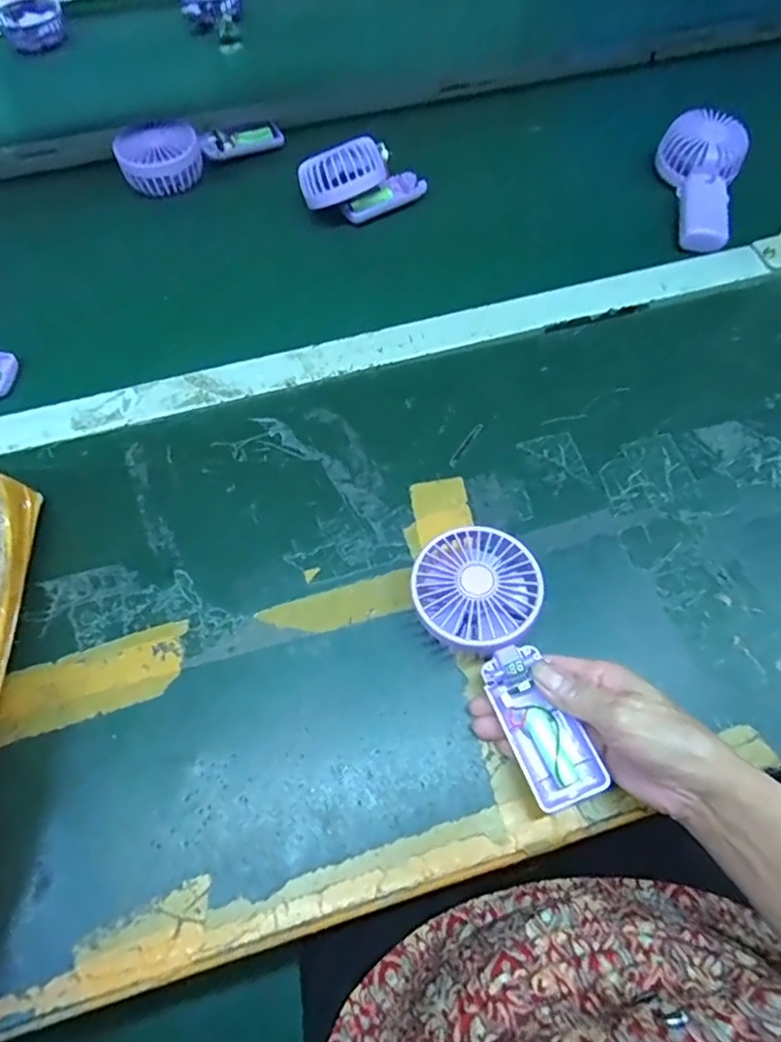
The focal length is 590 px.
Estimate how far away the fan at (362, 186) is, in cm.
61.4
